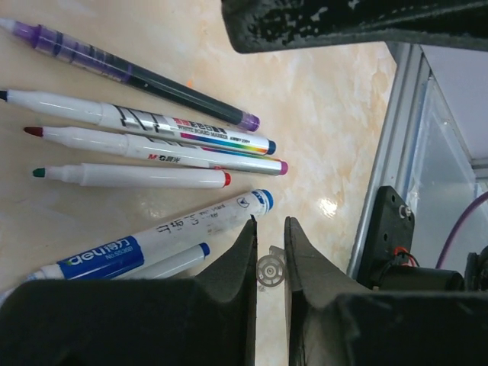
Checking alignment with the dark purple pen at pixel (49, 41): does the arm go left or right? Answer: Left
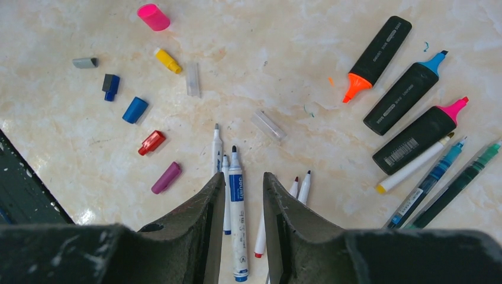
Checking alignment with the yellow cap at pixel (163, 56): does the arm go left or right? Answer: Left
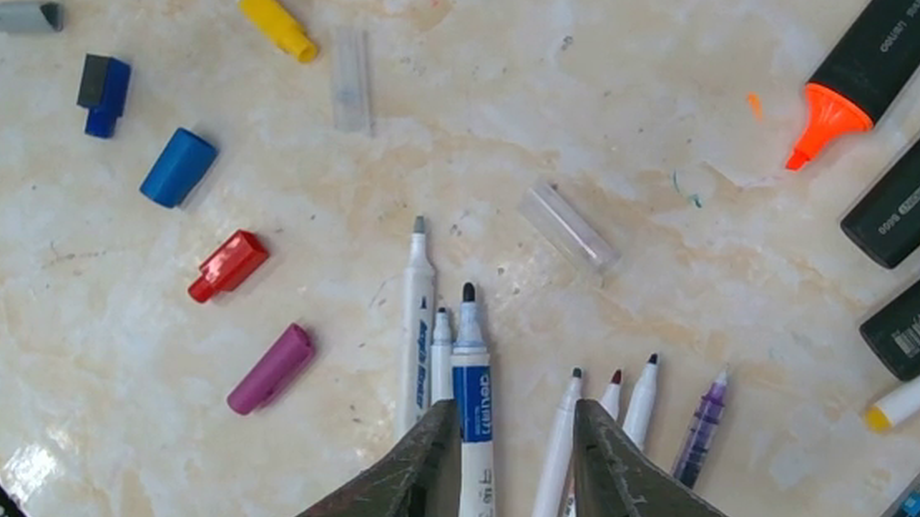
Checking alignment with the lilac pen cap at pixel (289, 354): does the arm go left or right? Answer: Left
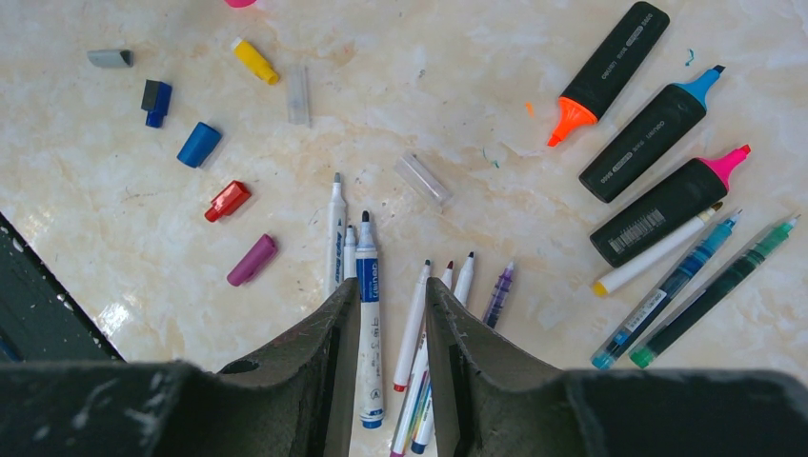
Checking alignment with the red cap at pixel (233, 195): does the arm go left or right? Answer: Left
